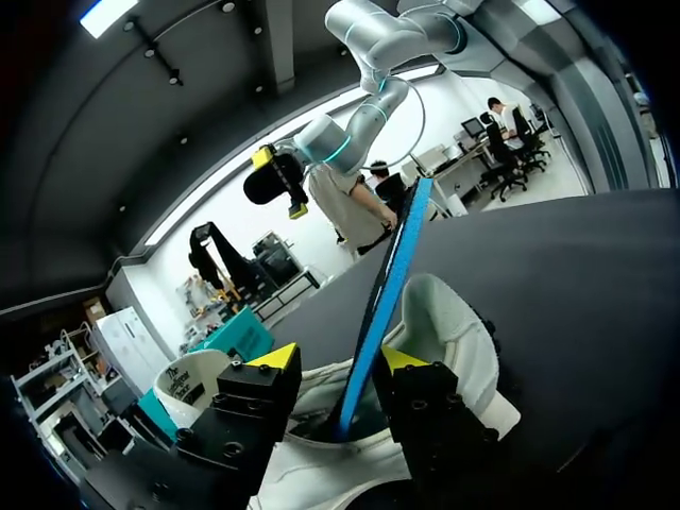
- how far between the surface at (326,290) and the surface at (258,303)
- ~212 cm
- how far between the surface at (332,82) and the surface at (474,155)
- ~254 cm
- how far between the surface at (158,238) and the surface at (200,279)
- ~96 cm
- How far off is the surface at (200,279) from whoever took this picture?
- ~300 cm
- Is the surface at (258,303) less than 100 cm from the camera? (Y/N)
- N
- Farther one, the surface at (158,238) or the surface at (483,185)?
- the surface at (483,185)
- Say which is nearer to the lens: the surface at (326,290) or the surface at (474,155).
- the surface at (326,290)
